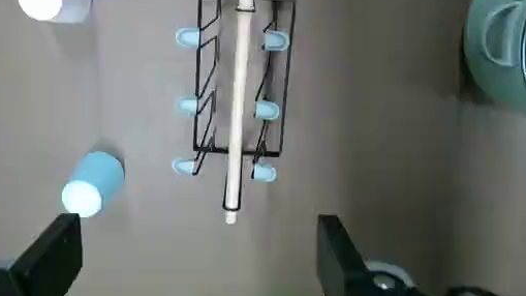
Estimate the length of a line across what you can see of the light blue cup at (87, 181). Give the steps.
Real span ~ 6.3 cm
Edges: (73, 173), (111, 196)
Apparent span = sqrt((111 - 73)**2 + (196 - 173)**2) = 44 px
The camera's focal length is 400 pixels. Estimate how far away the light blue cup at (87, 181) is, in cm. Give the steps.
Depth = focal length * real span / apparent span = 400 * 6.3 / 44 = 57.3 cm
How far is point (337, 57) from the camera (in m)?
0.568
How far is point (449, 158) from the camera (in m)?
0.594
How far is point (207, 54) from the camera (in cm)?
57.5
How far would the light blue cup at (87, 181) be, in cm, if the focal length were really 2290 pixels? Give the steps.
Depth = focal length * real span / apparent span = 2290 * 6.3 / 44 = 327.9 cm
